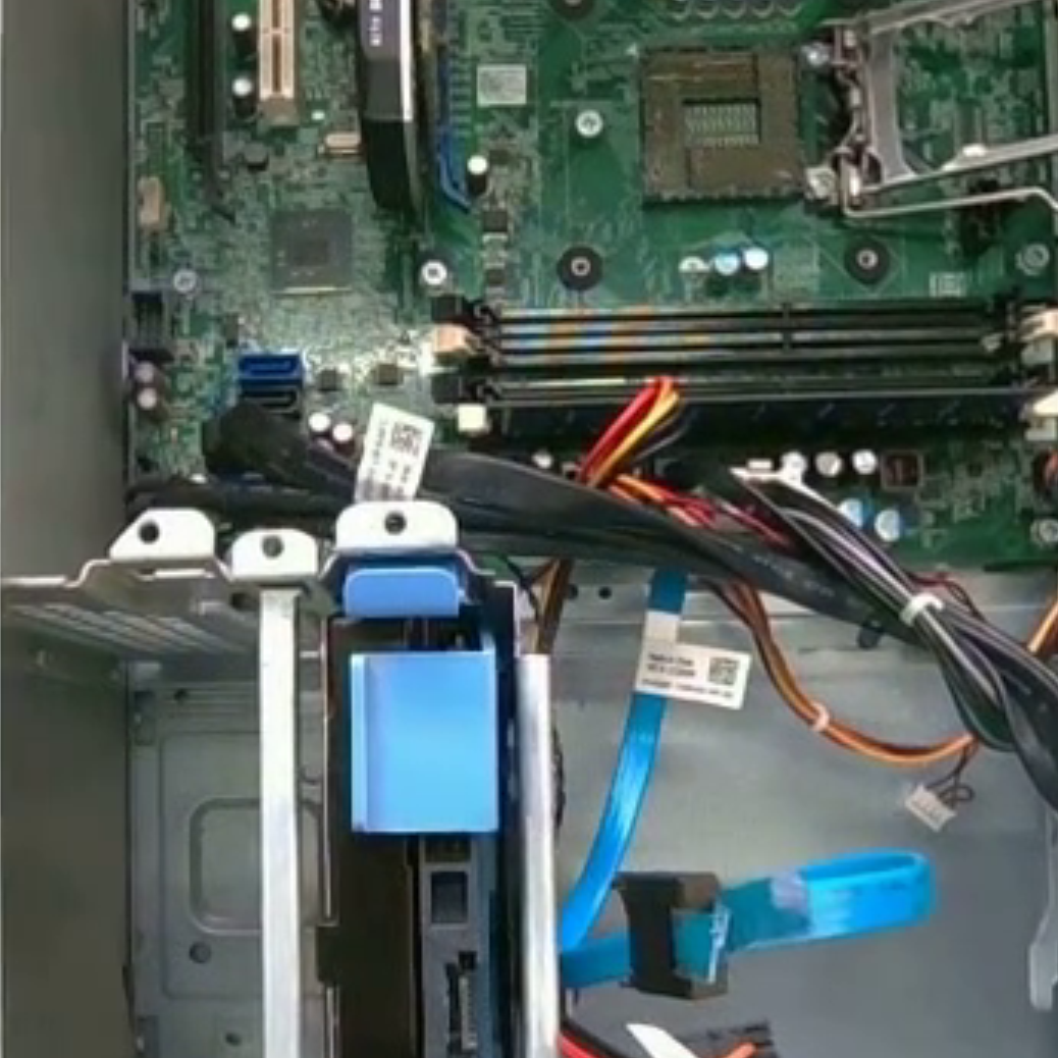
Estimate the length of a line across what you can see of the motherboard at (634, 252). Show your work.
Real size: about 24.2 cm
Edges: (136, 252), (1056, 252)
Size in the image = 1056 - 136 = 920 px
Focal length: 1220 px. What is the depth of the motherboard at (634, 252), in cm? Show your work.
Distance = focal length * real size / size in the image = 1220 * 24.2 / 920 = 32.1 cm
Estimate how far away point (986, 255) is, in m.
0.316
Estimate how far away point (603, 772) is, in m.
0.330
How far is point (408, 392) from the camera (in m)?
0.319
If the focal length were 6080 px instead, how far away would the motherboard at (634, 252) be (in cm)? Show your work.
Distance = focal length * real size / size in the image = 6080 * 24.2 / 920 = 159.9 cm
